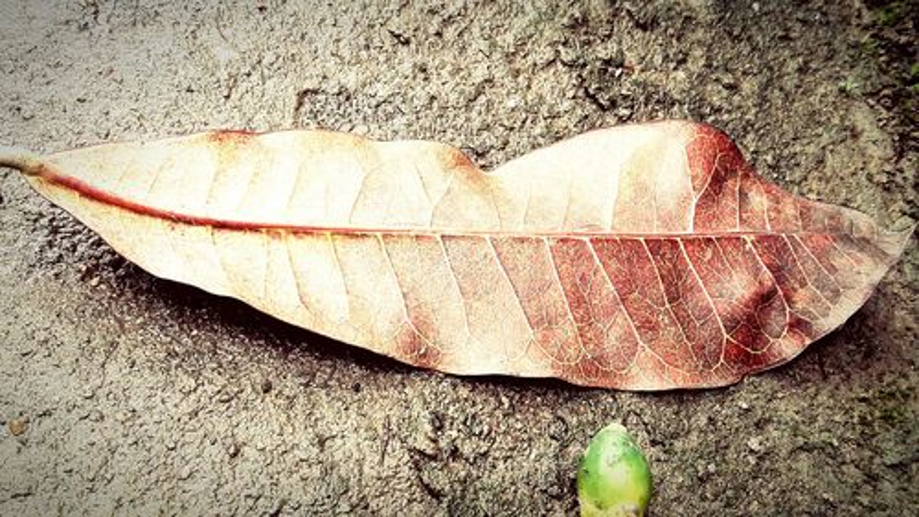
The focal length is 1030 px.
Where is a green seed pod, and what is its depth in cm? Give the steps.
Location: (612, 475)
Endpoints: (612, 424), (614, 516)
Size in pixels = √((614 - 612)² + (516 - 424)²) = 92 px
True size ≈ 1.8 cm
Distance = focal length × true size / size in pixels = 1030 × 1.8 / 92 = 20.2 cm
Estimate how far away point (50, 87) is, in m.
0.224
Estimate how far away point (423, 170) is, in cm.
20.9
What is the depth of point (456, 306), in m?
0.206
